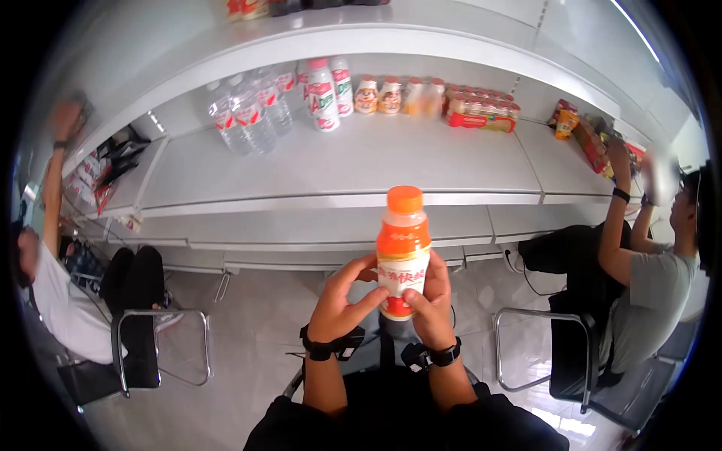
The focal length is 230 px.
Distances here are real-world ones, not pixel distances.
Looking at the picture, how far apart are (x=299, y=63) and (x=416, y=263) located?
0.512 meters

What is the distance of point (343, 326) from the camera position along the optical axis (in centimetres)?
29.4

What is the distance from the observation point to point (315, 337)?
0.293m

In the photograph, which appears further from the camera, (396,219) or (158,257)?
(158,257)

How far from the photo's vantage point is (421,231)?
26.4cm

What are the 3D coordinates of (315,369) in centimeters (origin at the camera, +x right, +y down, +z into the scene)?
(-8.3, 24.9, 31.6)

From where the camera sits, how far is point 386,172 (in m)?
0.559

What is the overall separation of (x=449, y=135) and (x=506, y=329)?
50.24 inches

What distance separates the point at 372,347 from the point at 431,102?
24.47 inches

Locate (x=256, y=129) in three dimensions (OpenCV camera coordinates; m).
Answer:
(-0.260, -0.213, 0.476)

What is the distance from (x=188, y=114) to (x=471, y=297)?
151.6 centimetres

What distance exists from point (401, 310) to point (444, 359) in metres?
0.124

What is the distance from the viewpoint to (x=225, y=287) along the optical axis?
1.148 metres

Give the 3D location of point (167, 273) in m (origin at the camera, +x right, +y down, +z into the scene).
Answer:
(-1.034, 0.286, 0.847)

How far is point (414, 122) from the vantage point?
0.567m

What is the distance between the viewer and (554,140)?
1.969 feet

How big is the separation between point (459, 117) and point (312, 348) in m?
0.616

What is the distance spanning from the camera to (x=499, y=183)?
0.579 m

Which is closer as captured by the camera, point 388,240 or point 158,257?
point 388,240

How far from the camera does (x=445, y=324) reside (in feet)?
0.990
